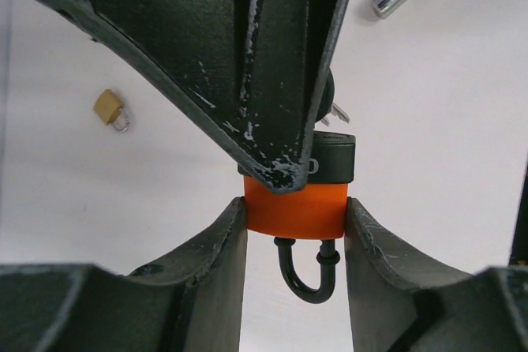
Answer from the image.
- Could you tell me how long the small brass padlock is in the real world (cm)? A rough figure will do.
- About 6 cm.
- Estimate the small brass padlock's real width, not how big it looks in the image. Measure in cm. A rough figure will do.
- About 4 cm.
